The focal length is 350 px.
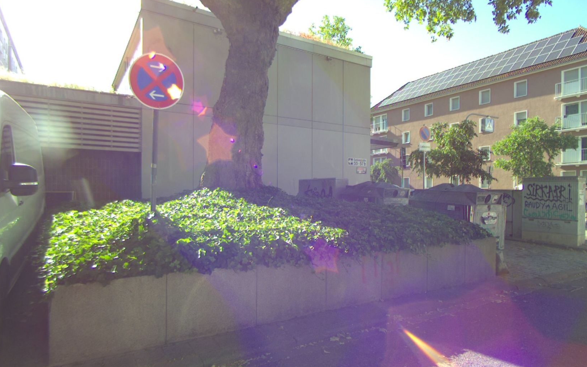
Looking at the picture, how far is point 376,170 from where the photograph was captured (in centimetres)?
4536

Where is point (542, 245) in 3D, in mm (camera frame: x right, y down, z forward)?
(6906, 1663, 10034)

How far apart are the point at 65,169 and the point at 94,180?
84cm

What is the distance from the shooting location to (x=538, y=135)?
24.7 metres

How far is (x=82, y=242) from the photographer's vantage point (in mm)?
3385

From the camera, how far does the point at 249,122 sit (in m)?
7.82

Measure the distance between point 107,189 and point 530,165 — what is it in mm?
27292

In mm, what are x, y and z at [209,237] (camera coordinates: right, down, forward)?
(-948, 589, 3924)

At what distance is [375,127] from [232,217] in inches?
1864

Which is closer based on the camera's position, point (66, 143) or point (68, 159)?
point (66, 143)

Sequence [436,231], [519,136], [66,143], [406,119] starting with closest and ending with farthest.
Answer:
[436,231] < [66,143] < [519,136] < [406,119]

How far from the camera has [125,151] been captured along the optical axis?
11.6 meters

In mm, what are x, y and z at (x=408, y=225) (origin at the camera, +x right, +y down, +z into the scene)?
(1778, 625, 5535)

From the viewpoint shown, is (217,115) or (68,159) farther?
(68,159)

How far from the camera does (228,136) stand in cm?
764

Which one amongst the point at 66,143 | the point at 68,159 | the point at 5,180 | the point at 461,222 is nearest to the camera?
the point at 5,180

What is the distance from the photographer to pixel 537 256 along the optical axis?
840cm

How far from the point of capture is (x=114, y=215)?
15.9 feet

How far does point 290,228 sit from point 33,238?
360 cm

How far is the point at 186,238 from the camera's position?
3.74m

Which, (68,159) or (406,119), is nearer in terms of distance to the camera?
(68,159)

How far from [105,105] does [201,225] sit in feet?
27.5

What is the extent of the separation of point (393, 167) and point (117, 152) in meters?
37.5
